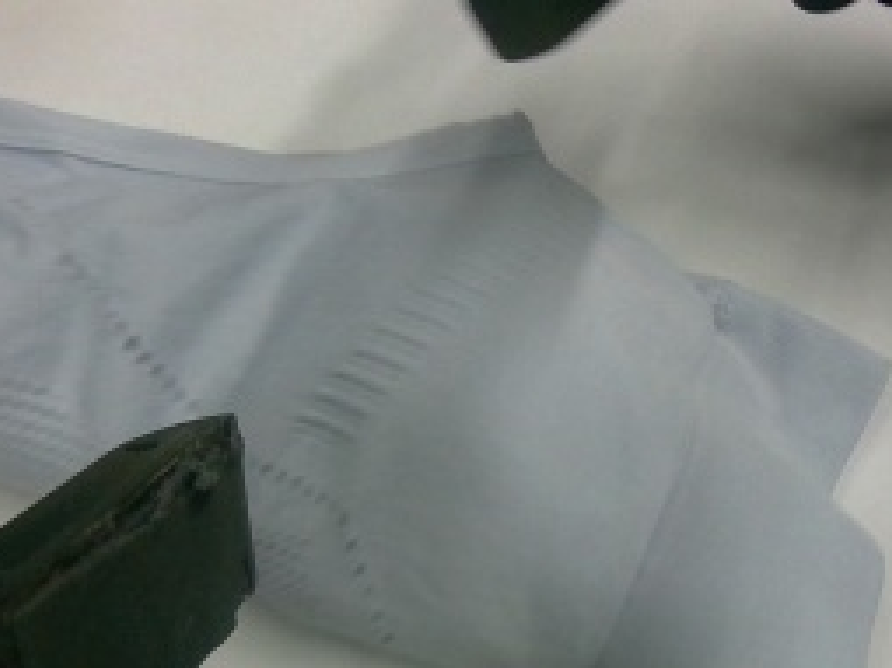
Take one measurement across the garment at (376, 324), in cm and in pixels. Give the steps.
Actual span ≈ 14.1 cm
Opposite edges: (279, 607), (443, 130)
Apparent span = √((443 − 279)² + (607 − 130)²) = 504 px
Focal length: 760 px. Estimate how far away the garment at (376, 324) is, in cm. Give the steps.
Depth = focal length × actual span / apparent span = 760 × 14.1 / 504 = 21.3 cm
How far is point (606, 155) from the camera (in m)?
0.302
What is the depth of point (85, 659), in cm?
6.2
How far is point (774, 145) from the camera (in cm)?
31.1
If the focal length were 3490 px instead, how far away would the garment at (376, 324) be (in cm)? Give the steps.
Depth = focal length × actual span / apparent span = 3490 × 14.1 / 504 = 97.6 cm
